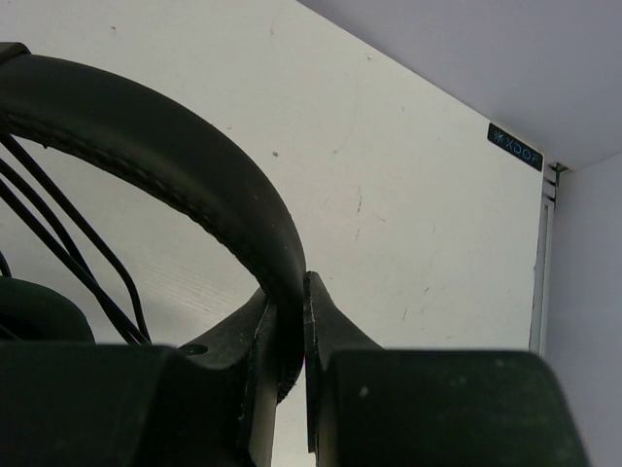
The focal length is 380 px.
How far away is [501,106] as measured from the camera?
1.779 ft

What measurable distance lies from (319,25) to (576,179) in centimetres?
46.4

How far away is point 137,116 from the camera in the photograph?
83 mm

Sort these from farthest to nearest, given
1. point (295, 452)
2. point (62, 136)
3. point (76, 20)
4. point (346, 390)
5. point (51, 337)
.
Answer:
point (76, 20)
point (295, 452)
point (51, 337)
point (62, 136)
point (346, 390)

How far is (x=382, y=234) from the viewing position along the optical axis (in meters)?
0.45

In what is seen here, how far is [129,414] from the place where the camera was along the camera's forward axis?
0.03 meters

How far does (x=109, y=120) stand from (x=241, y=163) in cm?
3.1

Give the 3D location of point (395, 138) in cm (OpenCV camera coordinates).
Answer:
(10.7, -12.9, 48.7)

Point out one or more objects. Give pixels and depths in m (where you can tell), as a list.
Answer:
- dark label (515, 148): 0.570 m
- padded headband (176, 146): 0.085 m
- earcup (29, 306)

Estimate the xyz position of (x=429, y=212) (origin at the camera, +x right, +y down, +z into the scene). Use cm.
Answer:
(14.8, -3.4, 47.8)

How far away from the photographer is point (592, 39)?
0.42m

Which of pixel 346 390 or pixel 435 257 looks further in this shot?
pixel 435 257

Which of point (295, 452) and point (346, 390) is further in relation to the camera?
point (295, 452)

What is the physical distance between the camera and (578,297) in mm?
520

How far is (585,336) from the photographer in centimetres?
49.1

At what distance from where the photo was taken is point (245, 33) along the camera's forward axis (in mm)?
444

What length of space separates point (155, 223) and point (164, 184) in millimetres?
296

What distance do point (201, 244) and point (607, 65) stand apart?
508mm
